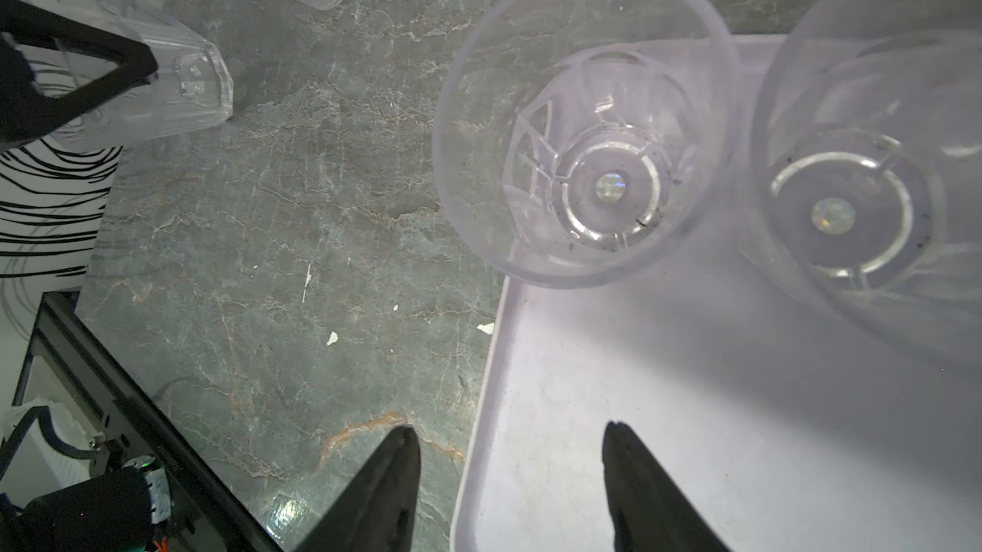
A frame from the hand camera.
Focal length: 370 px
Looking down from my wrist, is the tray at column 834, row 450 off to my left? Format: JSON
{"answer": false}
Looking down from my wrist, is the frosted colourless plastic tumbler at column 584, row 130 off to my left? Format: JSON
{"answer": false}
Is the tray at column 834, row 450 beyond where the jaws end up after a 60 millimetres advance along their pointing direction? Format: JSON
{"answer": false}
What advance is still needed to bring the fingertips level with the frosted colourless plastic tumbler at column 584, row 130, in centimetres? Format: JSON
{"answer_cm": 13.0}
